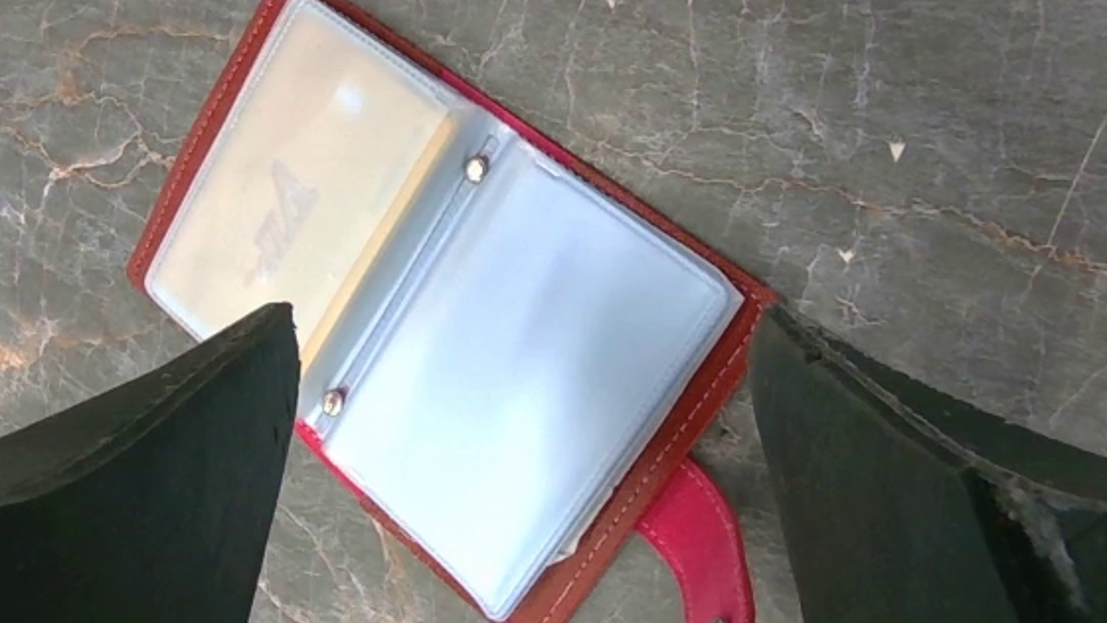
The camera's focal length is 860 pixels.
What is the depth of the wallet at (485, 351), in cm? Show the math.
Physical size ≈ 10.1 cm
Endpoints: (373, 515), (604, 178)
Size in pixels = √((604 − 373)² + (515 − 178)²) = 409 px
Distance from the camera = focal length × physical size ÷ size in pixels = 860 × 10.1 ÷ 409 = 21.2 cm
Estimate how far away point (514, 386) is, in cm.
19.8
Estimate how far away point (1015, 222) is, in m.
0.167
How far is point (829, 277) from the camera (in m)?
0.180
